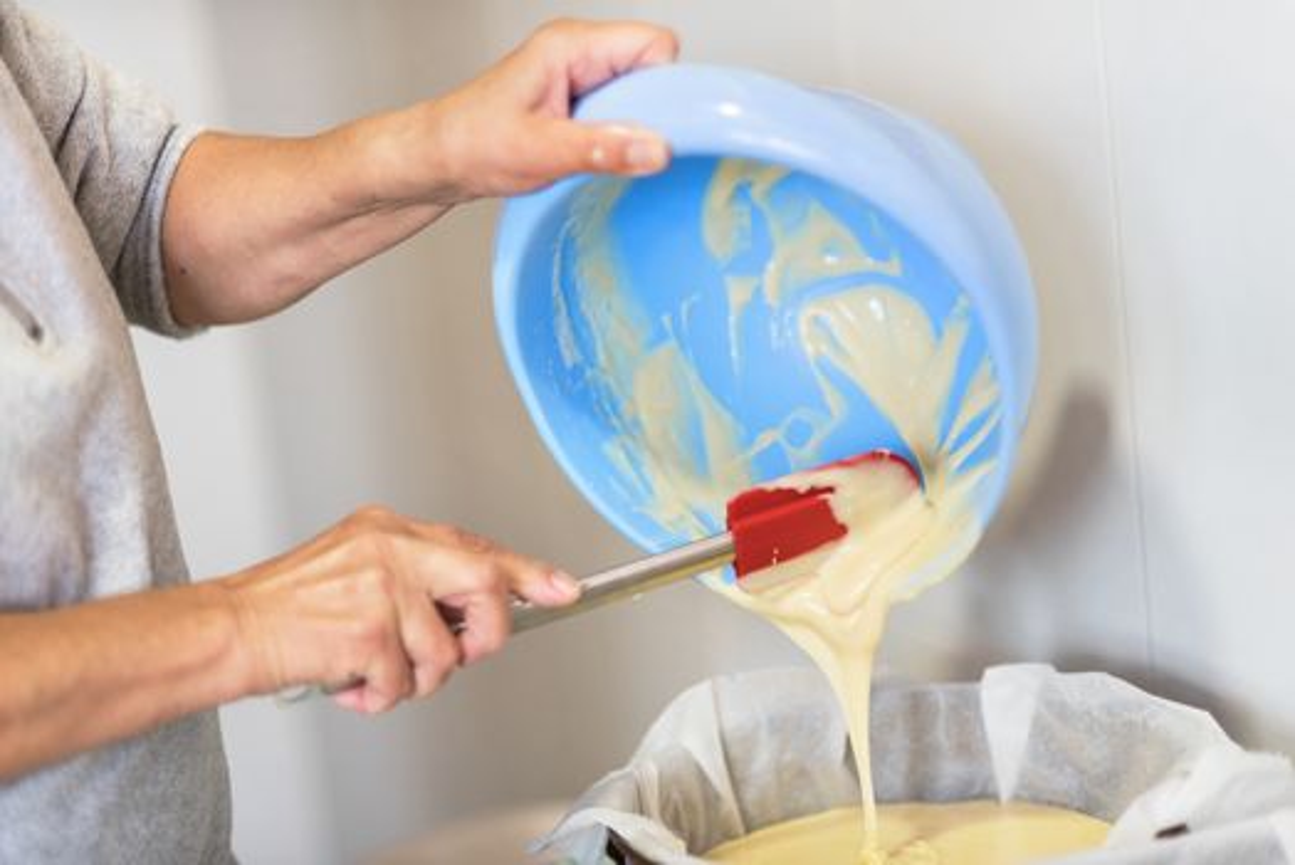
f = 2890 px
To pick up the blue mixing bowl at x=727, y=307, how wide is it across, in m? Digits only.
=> 0.215
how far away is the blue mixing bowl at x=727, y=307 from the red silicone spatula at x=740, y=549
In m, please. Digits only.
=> 0.123
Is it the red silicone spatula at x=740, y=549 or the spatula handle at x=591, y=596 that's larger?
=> red silicone spatula
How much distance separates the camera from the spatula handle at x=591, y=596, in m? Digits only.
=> 1.075
